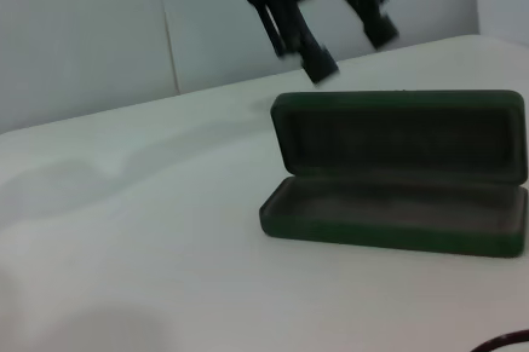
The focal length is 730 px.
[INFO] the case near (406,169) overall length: 6.5in
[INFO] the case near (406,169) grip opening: 4.1in
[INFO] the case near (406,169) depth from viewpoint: 20.3in
